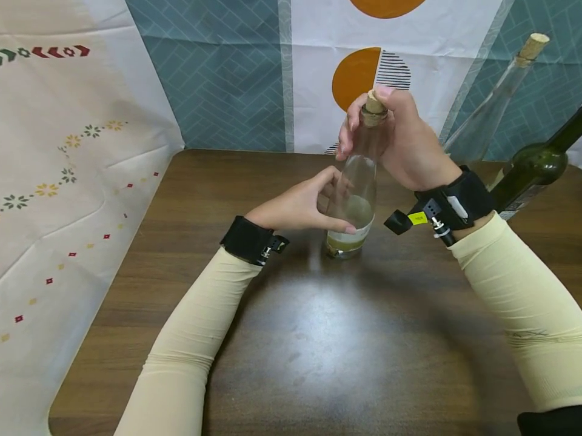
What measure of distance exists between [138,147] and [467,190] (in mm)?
663

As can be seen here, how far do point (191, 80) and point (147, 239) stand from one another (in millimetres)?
342

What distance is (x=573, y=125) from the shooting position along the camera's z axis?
0.343 m

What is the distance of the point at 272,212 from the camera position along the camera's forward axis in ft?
1.320

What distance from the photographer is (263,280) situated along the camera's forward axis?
0.513 metres

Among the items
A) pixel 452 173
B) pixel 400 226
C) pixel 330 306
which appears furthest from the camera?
pixel 330 306

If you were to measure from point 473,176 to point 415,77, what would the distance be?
0.352 meters

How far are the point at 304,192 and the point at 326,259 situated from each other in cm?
17.9

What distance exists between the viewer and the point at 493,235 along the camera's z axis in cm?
27.9

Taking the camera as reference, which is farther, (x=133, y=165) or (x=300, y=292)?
(x=133, y=165)

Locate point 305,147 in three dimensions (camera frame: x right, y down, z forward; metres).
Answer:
(0.035, -0.185, 0.681)

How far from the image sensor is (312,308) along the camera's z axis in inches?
18.80

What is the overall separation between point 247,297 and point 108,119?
0.463 m

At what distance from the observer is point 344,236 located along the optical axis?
17.65 inches

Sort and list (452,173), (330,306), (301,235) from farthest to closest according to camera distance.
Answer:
(301,235)
(330,306)
(452,173)

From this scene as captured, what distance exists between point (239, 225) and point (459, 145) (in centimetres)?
39.0

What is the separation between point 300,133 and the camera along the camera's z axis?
0.652m

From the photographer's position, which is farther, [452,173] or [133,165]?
[133,165]

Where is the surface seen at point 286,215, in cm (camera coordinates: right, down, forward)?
(-0.5, -0.4, 39.8)

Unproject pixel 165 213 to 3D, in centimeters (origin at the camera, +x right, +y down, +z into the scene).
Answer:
(-24.6, -1.0, 60.4)

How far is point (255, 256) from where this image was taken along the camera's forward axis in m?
0.406

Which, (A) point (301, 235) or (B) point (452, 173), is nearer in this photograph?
(B) point (452, 173)

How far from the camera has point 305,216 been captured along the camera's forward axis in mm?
396
